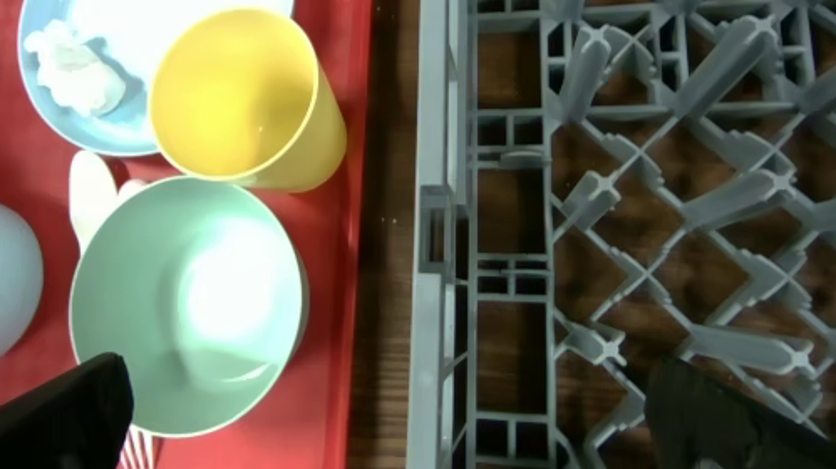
(1) If x-coordinates increased from the right edge toward the left edge, would the yellow cup have a higher x-coordinate than the tissue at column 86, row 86?
Solution: no
(2) Would the tissue have to shift left in the image to move horizontally toward the yellow cup?
Solution: no
